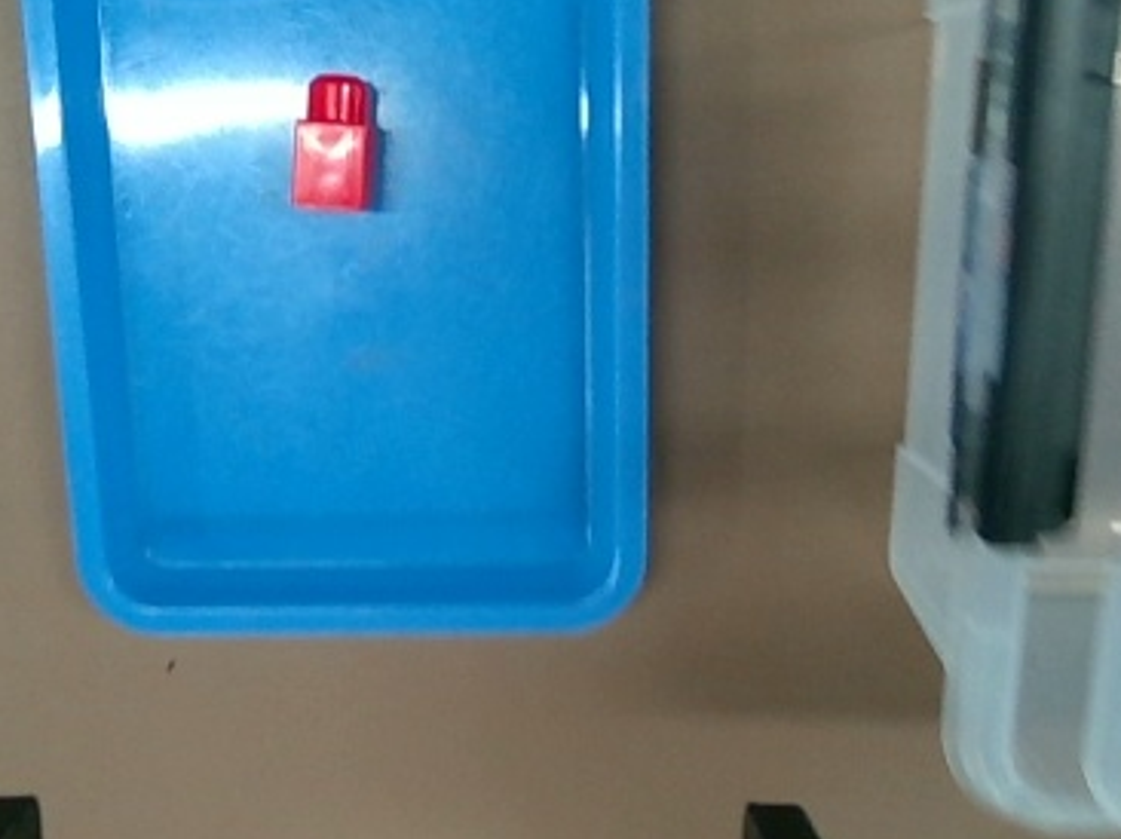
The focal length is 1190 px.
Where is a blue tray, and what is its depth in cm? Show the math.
Pixel: (344, 417)
Edge pixels: (47, 253), (647, 246)
Span in pixels = √((647 − 47)² + (253 − 246)²) = 600 px
True span ≈ 26.5 cm
Distance = focal length × true span / span in pixels = 1190 × 26.5 / 600 = 52.6 cm
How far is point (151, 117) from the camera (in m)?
0.534
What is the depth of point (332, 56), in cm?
52.5
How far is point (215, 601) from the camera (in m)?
0.562
